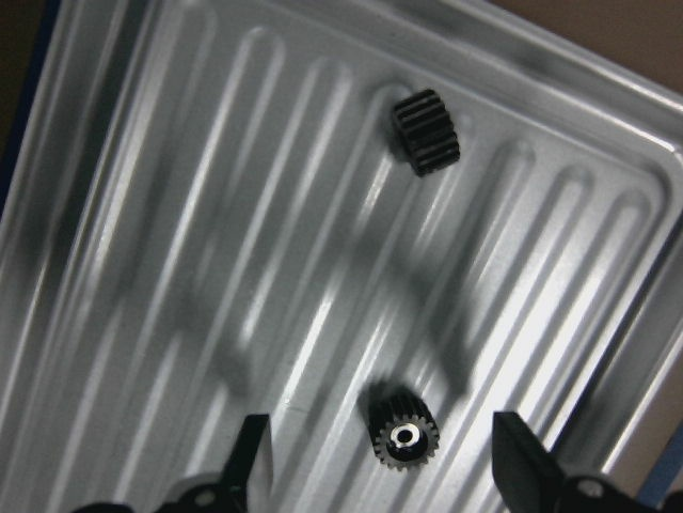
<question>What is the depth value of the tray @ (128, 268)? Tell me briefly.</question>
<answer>The tray @ (128, 268) appears at a camera distance of 6.0 inches.</answer>
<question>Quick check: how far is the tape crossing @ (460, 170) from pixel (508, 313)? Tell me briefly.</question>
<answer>I don't see any tape crossing in this image.</answer>
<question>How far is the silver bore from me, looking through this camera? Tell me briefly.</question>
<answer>The depth at the silver bore is 6.3 inches.</answer>
